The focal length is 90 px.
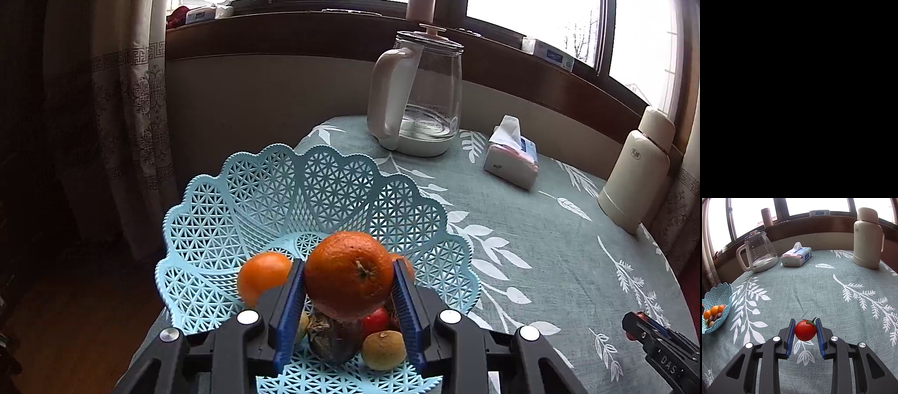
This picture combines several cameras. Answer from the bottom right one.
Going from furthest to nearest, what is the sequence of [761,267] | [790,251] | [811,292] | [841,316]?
[761,267], [790,251], [811,292], [841,316]

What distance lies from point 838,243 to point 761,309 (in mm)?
566

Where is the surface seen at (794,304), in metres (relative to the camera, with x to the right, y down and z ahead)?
(-0.013, 0.019, 0.208)

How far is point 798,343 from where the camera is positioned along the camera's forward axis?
0.453 feet

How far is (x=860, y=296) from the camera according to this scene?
18.0cm

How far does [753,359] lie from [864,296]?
0.230m

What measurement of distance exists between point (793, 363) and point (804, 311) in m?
0.107

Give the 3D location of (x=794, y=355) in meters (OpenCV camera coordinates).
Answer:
(-0.009, 0.092, 0.124)

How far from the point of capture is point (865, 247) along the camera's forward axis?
0.237 metres

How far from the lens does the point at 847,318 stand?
6.00 inches

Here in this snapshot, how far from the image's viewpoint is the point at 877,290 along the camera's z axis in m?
0.182

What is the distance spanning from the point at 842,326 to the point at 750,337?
18.2 centimetres

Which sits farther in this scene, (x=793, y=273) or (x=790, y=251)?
(x=790, y=251)

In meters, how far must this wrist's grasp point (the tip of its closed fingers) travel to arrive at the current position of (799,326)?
0.024

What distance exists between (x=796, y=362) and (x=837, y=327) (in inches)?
3.50

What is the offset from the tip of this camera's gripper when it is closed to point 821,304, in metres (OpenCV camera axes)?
(0.036, -0.021, 0.062)

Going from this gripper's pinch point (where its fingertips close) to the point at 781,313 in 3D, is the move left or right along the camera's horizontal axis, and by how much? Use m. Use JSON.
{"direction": "left", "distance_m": 0.050}

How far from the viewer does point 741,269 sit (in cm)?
68.7

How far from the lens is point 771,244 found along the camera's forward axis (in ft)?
1.309

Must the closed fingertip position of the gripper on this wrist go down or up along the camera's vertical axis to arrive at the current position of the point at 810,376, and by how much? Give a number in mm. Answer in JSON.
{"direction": "down", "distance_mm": 75}

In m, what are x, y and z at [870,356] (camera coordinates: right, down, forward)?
(0.053, 0.047, 0.044)

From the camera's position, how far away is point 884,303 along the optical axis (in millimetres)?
148

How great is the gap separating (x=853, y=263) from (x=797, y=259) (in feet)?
0.752

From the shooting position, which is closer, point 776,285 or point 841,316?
point 841,316

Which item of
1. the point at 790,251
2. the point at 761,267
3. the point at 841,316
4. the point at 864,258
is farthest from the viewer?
the point at 761,267

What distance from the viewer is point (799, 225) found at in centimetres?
45.1

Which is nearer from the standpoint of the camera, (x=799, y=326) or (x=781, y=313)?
(x=799, y=326)
